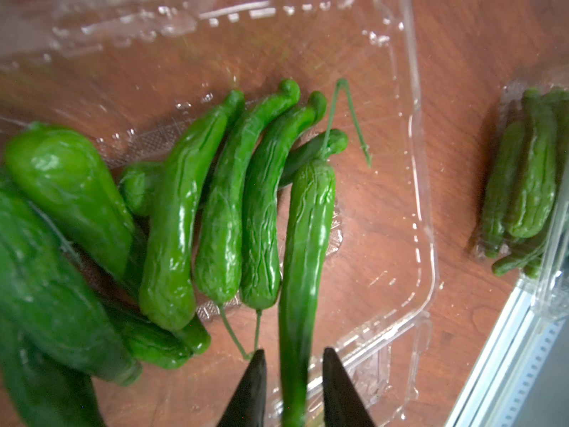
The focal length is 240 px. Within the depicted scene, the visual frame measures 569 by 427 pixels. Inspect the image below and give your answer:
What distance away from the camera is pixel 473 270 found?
20.8 centimetres

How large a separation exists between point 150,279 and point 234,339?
0.07m

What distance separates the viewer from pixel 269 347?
0.508ft

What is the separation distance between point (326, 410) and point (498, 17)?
0.25m

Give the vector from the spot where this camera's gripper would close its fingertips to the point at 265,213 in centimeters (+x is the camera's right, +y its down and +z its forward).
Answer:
(-1.4, -5.1, 1.3)

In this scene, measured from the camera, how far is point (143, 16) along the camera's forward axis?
10.3 centimetres

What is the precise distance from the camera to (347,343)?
0.578 feet

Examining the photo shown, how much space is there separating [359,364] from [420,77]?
19.9cm

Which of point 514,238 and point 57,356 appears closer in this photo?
point 57,356

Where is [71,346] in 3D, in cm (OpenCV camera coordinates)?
(-7.5, 4.4, 8.8)

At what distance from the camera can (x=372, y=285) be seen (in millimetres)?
172

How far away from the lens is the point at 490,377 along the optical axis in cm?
25.0

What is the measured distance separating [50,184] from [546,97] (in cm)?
30.3

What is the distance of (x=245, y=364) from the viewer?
0.15 metres

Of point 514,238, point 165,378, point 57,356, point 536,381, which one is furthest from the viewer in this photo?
point 536,381

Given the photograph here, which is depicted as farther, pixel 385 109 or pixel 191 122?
pixel 385 109

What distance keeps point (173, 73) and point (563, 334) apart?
479 mm

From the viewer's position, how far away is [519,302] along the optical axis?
0.24 m

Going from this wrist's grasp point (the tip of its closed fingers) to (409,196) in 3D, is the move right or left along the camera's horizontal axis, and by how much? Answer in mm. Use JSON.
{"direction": "right", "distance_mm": 84}

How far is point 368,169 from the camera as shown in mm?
151

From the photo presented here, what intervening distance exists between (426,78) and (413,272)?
0.13 metres

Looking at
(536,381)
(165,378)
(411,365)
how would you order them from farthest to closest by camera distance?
(536,381), (411,365), (165,378)

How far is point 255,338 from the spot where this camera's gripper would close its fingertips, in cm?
6.4

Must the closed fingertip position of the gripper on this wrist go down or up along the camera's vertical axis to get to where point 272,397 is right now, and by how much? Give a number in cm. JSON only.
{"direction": "down", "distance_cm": 6.6}

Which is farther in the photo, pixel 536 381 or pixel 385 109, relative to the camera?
pixel 536 381

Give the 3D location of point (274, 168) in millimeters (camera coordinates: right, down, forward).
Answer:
(-4, -19, 108)

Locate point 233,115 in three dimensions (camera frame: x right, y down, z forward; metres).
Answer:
(-0.023, -0.042, 0.111)
